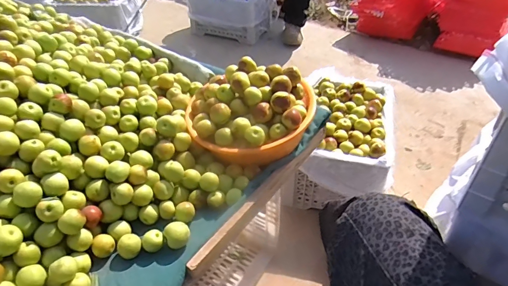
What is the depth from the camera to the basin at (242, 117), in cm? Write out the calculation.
Edge pixels: (185, 111), (316, 111)
Physical size parallel to the image plane: about 26.4 cm
Size in the image = 316 - 185 = 131 px
Focal length: about 370 px
Distance from the camera = focal length * physical size / size in the image = 370 * 26.4 / 131 = 74.6 cm
